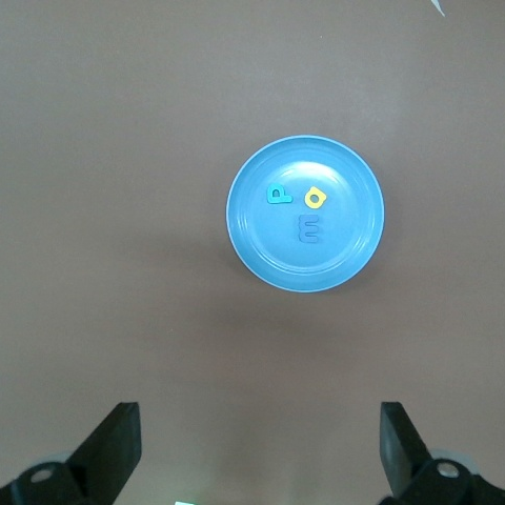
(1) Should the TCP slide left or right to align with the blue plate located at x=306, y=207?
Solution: right
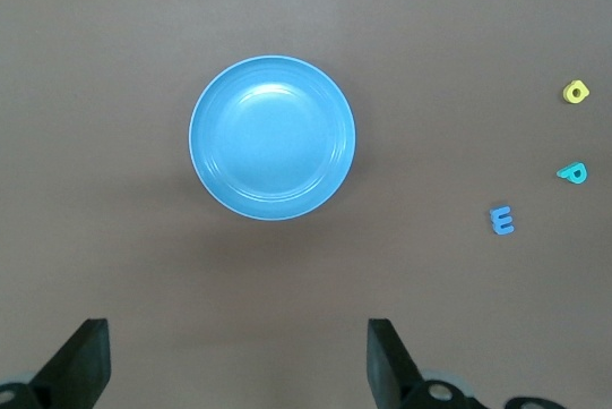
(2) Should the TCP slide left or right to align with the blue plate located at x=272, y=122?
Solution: right
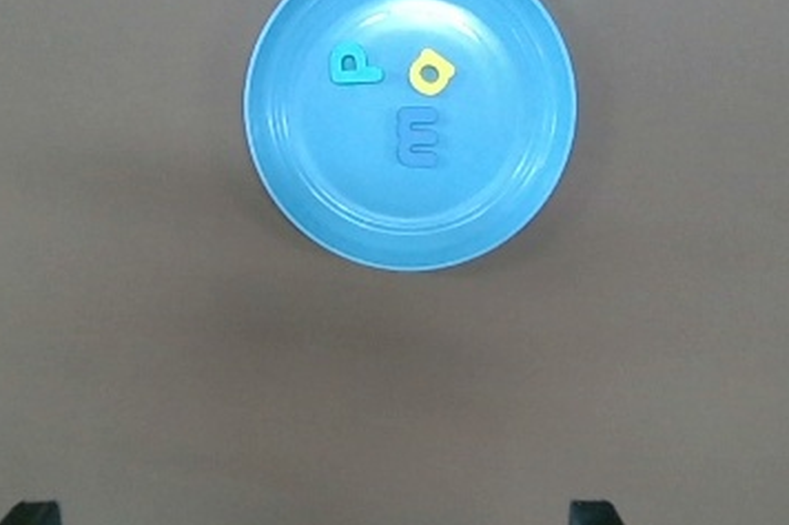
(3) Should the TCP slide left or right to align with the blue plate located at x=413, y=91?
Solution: right
